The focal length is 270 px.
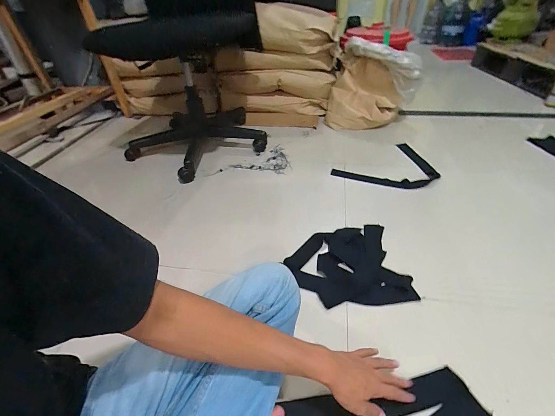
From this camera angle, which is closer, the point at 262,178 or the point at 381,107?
the point at 262,178

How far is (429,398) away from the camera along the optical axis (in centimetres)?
46.5

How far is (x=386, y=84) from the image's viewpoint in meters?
1.232

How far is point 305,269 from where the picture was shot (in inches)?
27.00

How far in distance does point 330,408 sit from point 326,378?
14.2cm

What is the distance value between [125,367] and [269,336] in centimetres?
22.1

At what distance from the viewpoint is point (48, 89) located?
1.808m

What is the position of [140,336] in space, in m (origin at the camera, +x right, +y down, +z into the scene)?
(-0.161, 0.150, 0.313)

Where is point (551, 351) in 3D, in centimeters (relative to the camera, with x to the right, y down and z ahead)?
(52.2, 27.4, 51.0)

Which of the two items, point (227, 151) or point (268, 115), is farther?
point (268, 115)

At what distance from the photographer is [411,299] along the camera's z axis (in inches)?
24.07

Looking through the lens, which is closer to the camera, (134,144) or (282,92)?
(134,144)

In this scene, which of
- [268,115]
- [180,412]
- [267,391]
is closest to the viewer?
[180,412]

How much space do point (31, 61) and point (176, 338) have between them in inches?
93.46

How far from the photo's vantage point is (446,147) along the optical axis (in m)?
1.350

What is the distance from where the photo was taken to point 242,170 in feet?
3.640

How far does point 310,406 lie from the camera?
1.534 feet

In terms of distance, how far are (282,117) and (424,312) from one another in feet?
3.856

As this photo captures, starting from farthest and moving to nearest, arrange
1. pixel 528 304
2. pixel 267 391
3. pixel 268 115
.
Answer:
pixel 268 115 → pixel 528 304 → pixel 267 391

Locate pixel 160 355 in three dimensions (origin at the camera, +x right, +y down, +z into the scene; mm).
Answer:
(-175, 221, 400)

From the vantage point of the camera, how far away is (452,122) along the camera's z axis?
130.8cm

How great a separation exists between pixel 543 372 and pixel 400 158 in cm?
78.5

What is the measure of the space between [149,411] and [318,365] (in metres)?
0.235
